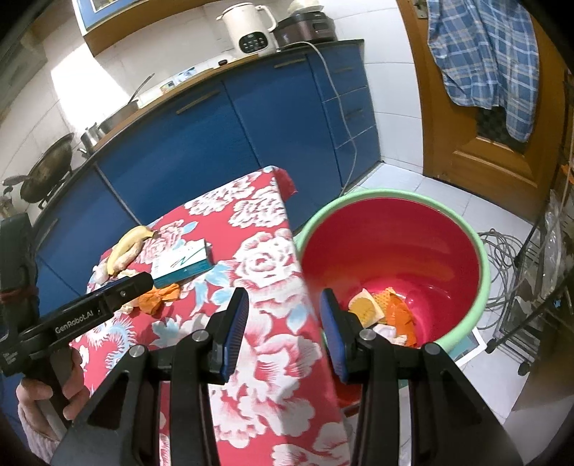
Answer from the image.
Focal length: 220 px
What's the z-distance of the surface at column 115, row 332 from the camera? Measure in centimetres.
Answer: 25.7
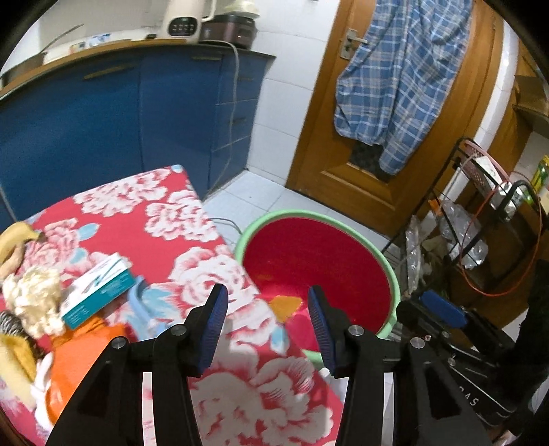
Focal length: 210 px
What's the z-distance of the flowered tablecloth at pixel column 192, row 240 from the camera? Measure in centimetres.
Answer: 24.5
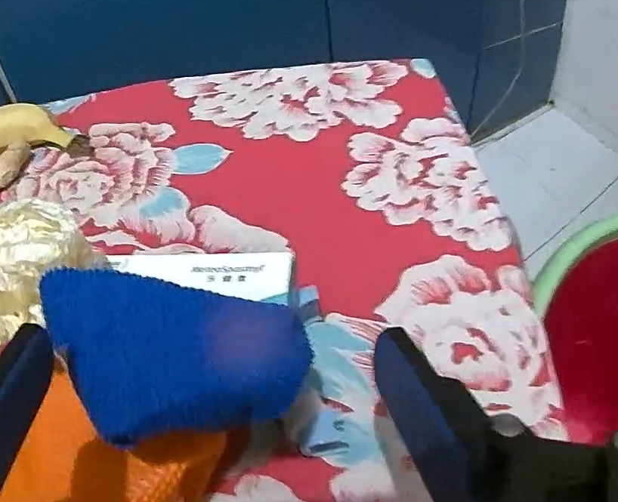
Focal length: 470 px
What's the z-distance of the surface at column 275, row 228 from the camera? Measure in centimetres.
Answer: 24.4
